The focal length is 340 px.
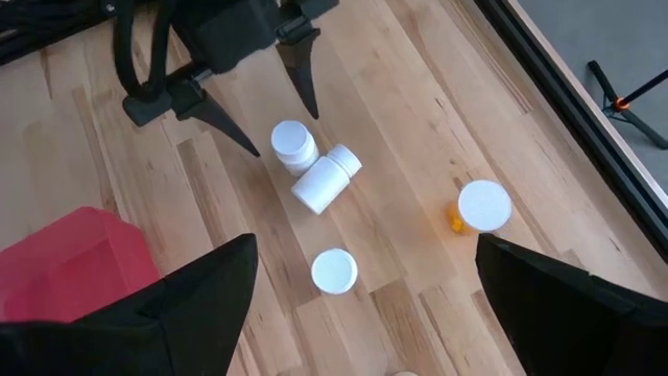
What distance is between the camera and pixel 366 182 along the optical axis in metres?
0.373

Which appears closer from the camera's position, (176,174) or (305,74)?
(305,74)

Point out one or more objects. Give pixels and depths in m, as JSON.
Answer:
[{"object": "orange bottle", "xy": [480, 207], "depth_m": 0.292}]

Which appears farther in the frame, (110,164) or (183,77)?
(110,164)

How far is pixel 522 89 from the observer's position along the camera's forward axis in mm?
384

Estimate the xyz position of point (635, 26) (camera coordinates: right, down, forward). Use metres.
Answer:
(1.161, -0.636, 1.325)

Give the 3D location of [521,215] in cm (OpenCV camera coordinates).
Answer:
(18.8, 2.9, 35.0)

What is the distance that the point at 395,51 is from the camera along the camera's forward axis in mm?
410

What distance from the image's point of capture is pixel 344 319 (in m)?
0.340

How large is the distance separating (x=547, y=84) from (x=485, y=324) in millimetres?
266

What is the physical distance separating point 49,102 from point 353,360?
488 millimetres

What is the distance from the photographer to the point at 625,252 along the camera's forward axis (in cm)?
33.3

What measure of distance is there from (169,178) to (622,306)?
0.417m

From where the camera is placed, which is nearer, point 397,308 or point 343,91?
point 397,308

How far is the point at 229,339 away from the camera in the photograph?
0.085 meters

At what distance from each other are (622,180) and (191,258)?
45.3 centimetres

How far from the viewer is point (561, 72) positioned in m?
0.367

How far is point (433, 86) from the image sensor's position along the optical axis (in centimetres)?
39.5
